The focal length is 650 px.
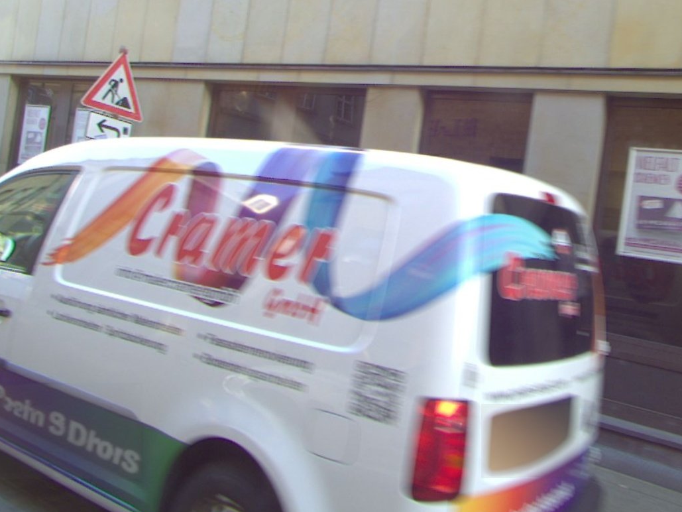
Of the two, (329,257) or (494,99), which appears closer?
(329,257)

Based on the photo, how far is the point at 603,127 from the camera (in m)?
5.11

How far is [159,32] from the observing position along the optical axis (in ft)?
28.1

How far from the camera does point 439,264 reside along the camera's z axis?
83.3 inches

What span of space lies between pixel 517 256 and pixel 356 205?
607 mm

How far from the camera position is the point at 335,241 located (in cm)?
236

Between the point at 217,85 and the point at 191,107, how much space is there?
407mm

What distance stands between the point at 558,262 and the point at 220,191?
1.40 m

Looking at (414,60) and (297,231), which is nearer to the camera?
(297,231)

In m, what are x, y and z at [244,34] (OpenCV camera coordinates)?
(-1.08, -2.44, 7.63)

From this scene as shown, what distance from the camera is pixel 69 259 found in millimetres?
3206

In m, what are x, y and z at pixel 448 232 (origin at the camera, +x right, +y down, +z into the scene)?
(0.36, -0.07, 2.14)

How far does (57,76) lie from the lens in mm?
9880

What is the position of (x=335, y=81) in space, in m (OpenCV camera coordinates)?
(-0.05, -1.73, 6.79)

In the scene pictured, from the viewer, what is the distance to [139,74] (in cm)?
864

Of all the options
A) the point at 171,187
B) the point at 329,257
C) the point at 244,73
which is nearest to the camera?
the point at 329,257

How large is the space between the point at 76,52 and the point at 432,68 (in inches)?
228

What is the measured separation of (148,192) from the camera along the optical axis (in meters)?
3.05

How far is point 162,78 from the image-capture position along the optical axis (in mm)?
8455

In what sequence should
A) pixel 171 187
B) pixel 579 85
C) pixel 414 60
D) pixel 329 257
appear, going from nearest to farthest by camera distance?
pixel 329 257, pixel 171 187, pixel 579 85, pixel 414 60

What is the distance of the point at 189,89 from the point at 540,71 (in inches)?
178

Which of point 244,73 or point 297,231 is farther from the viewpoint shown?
point 244,73

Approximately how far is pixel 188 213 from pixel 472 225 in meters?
1.29
